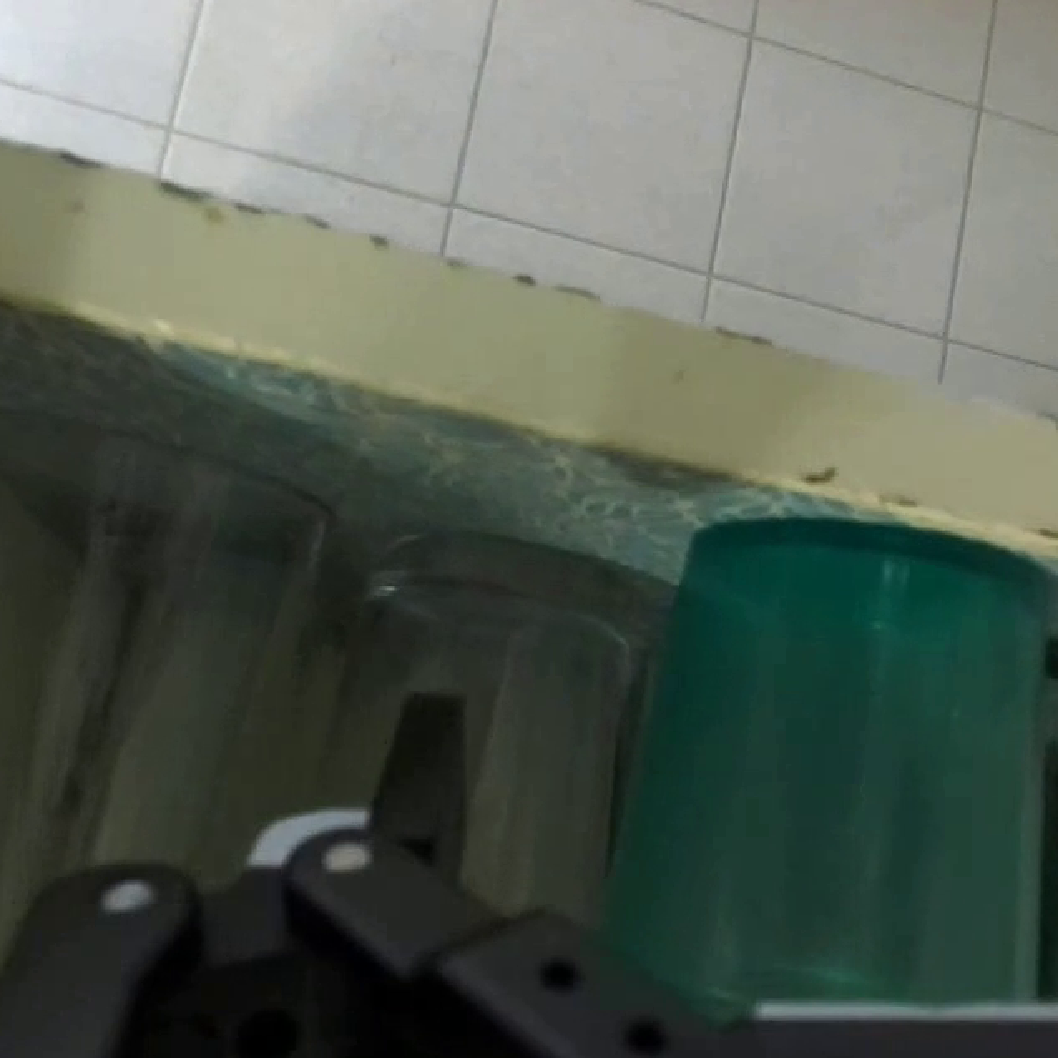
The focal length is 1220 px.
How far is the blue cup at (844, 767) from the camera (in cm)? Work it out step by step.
Real size ~ 6.9 cm
Opposite edges: (632, 759), (1042, 775)
Apparent size = sqrt((1042 - 632)**2 + (775 - 759)**2) = 410 px
Depth = focal length * real size / apparent size = 1220 * 6.9 / 410 = 20.5 cm
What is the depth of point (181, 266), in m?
0.16
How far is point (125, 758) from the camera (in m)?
0.26
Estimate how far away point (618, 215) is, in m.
0.50
